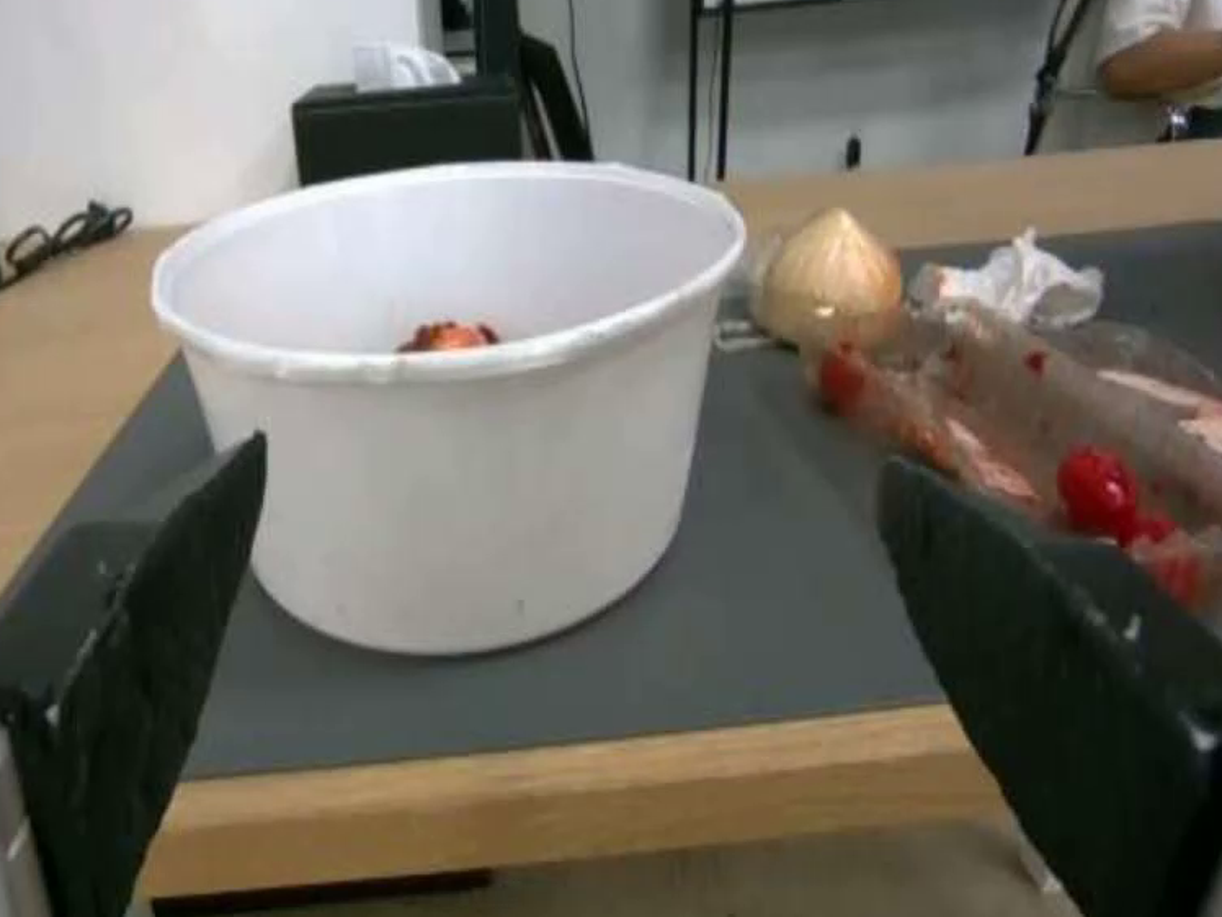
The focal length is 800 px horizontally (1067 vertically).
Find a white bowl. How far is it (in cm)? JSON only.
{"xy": [468, 500], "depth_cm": 25.7}
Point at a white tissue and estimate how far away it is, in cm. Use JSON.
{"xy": [1023, 283], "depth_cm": 44.9}
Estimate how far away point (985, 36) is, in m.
2.843
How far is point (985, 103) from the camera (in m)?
2.930
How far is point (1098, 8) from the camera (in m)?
1.839
